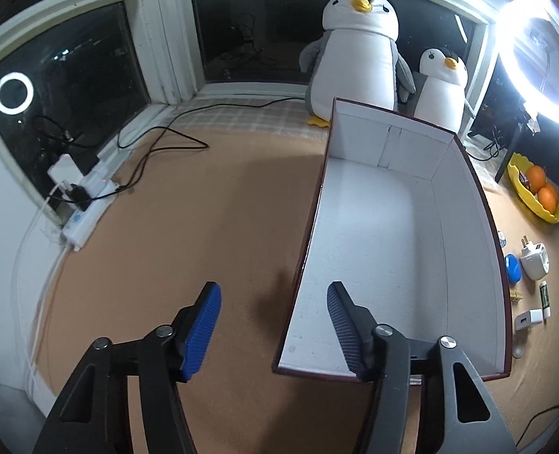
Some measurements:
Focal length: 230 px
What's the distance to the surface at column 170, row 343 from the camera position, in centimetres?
around 6.7 centimeters
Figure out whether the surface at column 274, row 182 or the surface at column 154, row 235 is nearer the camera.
the surface at column 154, row 235
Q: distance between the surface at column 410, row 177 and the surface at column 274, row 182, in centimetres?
around 22.5 centimeters
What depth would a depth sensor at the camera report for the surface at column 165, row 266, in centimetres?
around 24.9 centimeters
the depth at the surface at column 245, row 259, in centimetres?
around 25.5 centimeters
